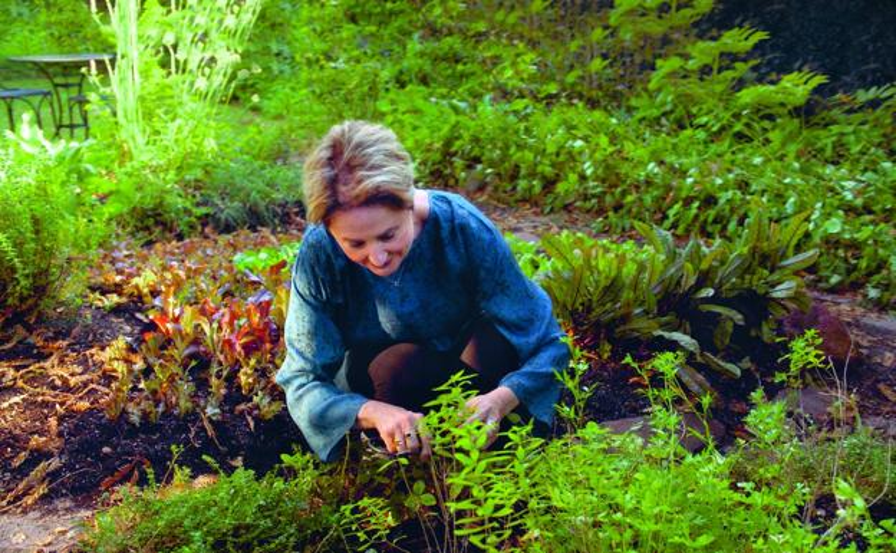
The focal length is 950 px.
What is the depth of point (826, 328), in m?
4.309
